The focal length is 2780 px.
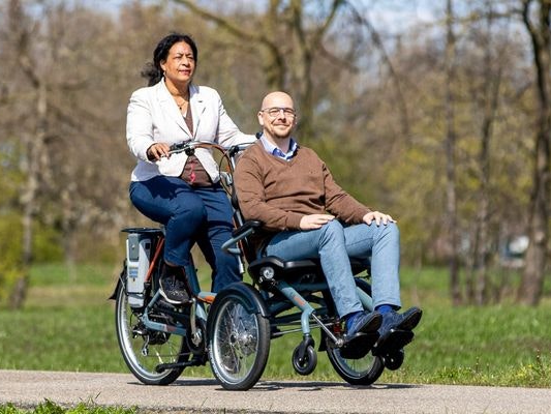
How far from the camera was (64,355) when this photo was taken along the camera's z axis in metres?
31.9

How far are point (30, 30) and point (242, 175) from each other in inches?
2374

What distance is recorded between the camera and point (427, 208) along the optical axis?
252ft

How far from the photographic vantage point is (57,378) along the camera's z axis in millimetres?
18155

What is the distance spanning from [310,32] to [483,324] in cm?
2597

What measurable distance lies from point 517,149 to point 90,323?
29.8 meters

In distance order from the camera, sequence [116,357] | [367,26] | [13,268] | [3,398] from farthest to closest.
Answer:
[13,268], [367,26], [116,357], [3,398]

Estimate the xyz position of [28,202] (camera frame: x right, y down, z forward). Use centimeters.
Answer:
(-648, -12, 7304)

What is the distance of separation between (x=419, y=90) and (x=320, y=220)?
47.4 meters

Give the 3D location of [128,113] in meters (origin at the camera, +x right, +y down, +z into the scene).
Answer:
(-0.89, -0.57, 16.94)

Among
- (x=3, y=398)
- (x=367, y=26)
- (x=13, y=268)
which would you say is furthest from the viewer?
(x=13, y=268)

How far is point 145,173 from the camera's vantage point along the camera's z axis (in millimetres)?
16907

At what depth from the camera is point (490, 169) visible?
71.9 meters

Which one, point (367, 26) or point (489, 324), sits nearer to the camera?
point (489, 324)

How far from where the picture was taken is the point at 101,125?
7287 centimetres

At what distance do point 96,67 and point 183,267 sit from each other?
5239 cm

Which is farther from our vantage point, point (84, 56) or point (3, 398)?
point (84, 56)

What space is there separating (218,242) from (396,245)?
2067 mm

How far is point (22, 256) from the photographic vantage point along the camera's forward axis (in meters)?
70.1

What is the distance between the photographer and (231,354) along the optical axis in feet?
52.1

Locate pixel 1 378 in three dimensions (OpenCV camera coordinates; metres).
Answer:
(-1.78, 1.11, 18.11)

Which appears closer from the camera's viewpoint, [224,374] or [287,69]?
[224,374]

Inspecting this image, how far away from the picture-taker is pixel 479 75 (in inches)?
2686
